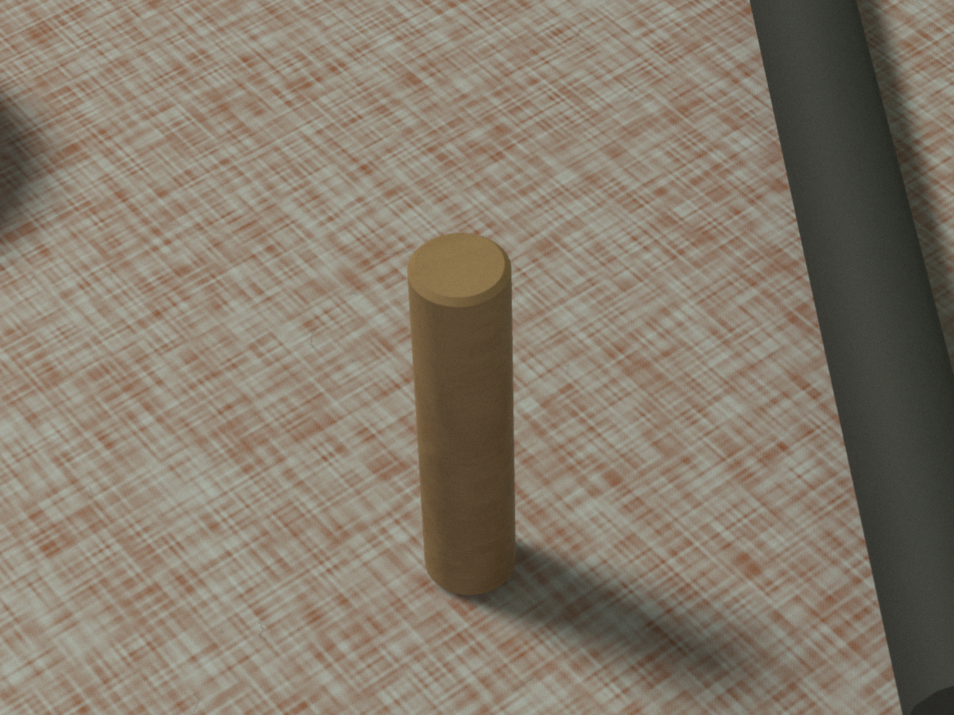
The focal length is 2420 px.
- For the log: distance between point (870, 535) and the cylinder located at (464, 409)? Use millimeters.
= 88
- At what distance from the camera does point (238, 396) appear? Use millimeters.
= 516
- Does point (847, 94) appear closer to the camera than the cylinder located at (464, 409) in this picture? Return a boolean.
= False
- what is distance of point (870, 535) to the camera
Use millimeters.
= 468
- So how far is point (858, 496) from point (847, 94)? Use millimeters.
= 108
- Is distance camera to point (875, 339) smaller than 200 mm? Return a boolean.
= False
- Tell me if point (523, 380) is beyond 270 mm from the camera. Return a boolean.
= True
